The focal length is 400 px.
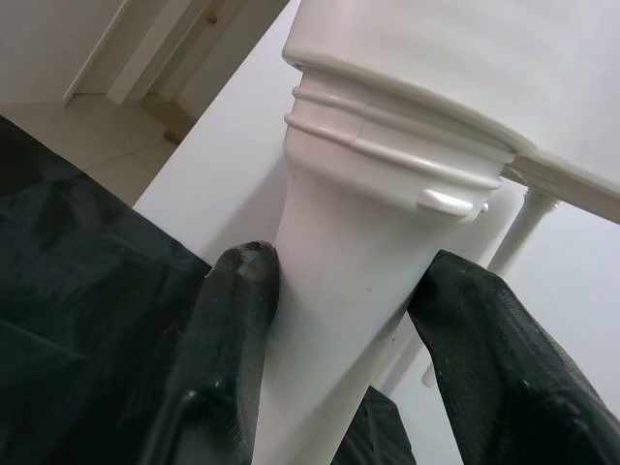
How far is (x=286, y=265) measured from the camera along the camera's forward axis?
0.281 feet

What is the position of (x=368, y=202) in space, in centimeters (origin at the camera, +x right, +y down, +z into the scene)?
(0.9, -0.5, 6.8)

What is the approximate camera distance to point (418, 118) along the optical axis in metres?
0.06

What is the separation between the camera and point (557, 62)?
0.210ft

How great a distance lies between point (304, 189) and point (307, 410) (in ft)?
0.18

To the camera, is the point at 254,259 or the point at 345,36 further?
the point at 254,259

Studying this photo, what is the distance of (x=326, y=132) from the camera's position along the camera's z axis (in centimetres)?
6.5

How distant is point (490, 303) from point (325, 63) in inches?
1.92

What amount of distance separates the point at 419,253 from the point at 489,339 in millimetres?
21

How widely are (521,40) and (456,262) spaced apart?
4.2 centimetres

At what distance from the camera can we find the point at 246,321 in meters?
0.07

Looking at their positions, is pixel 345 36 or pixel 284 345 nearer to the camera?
pixel 345 36

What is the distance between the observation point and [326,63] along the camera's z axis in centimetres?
6.3

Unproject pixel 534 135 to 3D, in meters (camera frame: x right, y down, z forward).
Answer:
(0.037, -0.016, 0.066)

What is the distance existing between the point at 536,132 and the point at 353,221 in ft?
0.11

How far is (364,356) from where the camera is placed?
0.295 ft

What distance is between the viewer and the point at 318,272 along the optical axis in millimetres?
80

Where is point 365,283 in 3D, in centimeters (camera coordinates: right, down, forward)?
(1.0, 1.1, 7.9)

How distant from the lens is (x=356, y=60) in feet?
0.20

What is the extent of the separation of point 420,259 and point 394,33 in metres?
0.04

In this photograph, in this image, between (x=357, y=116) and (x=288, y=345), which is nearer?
(x=357, y=116)
